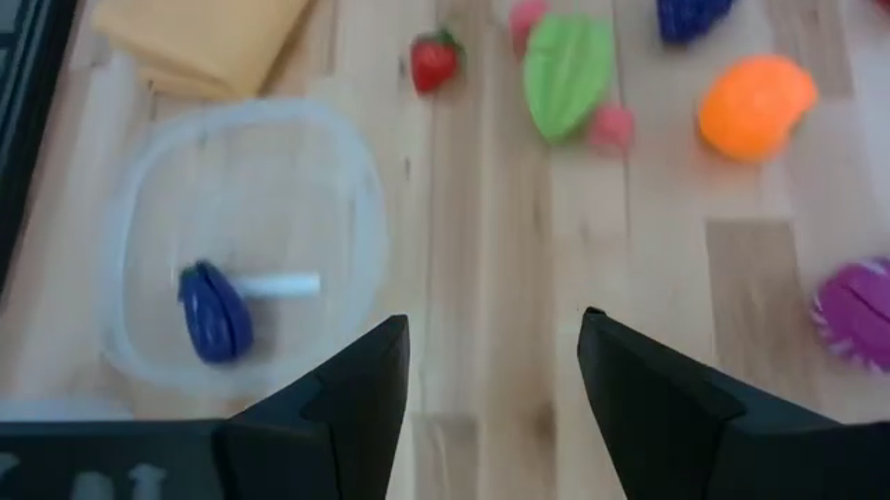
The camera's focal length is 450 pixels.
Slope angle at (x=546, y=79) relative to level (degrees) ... 28
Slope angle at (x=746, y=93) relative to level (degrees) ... 30
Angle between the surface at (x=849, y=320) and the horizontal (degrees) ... 62
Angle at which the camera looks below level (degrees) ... 73
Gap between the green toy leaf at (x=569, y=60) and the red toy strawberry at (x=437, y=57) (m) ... 0.04
